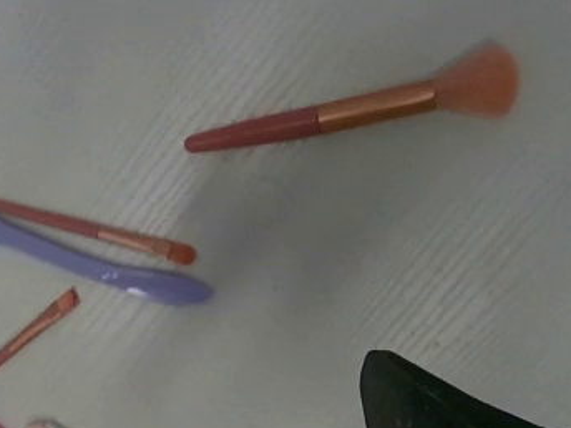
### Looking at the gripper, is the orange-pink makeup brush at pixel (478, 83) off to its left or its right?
right

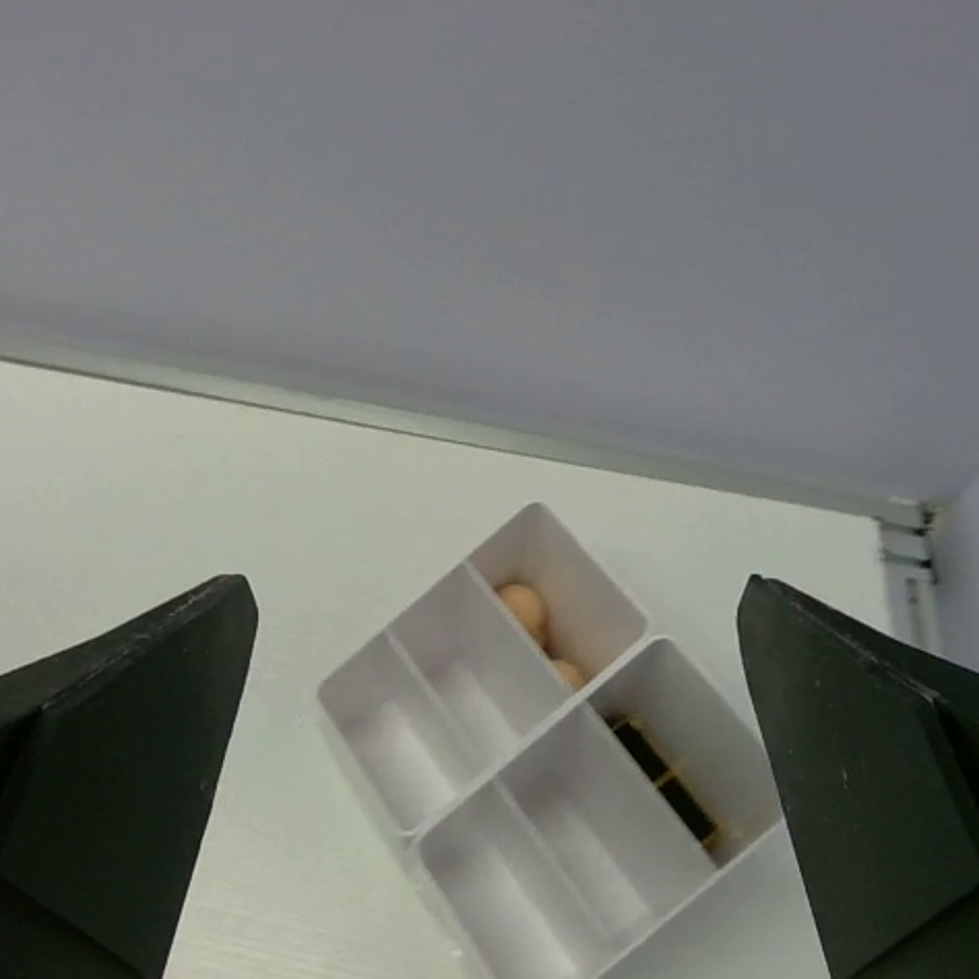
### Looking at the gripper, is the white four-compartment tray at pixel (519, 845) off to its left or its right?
right

